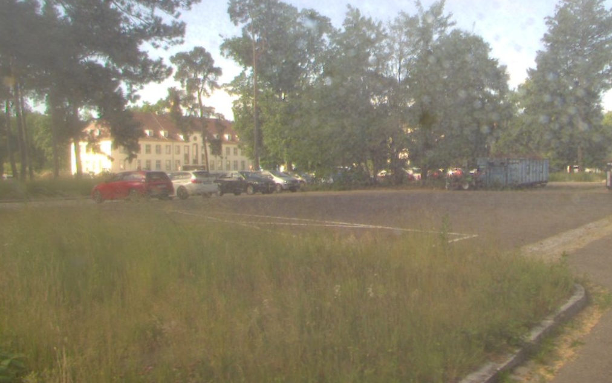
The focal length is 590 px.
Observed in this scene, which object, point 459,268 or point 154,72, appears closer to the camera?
point 459,268

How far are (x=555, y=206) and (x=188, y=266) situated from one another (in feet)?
56.3

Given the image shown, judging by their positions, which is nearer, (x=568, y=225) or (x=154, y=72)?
(x=568, y=225)

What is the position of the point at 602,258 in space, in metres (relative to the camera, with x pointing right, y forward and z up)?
(4.98, 9.50, -1.09)

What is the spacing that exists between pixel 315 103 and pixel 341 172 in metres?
4.64

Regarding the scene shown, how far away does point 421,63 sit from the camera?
31983 mm

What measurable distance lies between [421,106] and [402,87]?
221cm

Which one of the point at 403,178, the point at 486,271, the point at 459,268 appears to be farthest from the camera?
the point at 403,178

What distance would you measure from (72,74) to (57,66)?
72 centimetres

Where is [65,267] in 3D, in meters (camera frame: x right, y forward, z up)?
(-2.60, 6.91, -0.79)

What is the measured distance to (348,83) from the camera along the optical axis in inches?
1314

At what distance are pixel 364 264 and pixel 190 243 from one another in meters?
2.60

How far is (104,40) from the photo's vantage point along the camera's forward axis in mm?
23690

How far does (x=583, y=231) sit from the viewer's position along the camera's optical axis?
13987 millimetres

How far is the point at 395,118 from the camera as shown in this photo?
97.2ft

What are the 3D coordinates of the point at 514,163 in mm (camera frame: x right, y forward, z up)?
(11528, 31556, 1494)

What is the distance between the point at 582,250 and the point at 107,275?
8071 millimetres

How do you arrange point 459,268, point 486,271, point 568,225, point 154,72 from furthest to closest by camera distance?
point 154,72 → point 568,225 → point 459,268 → point 486,271

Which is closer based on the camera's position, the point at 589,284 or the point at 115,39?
the point at 589,284

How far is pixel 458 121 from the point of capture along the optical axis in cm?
3203

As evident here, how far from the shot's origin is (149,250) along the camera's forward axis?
21.8 ft

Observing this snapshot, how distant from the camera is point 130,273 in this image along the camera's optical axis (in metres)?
6.26

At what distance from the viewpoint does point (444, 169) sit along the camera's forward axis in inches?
1302
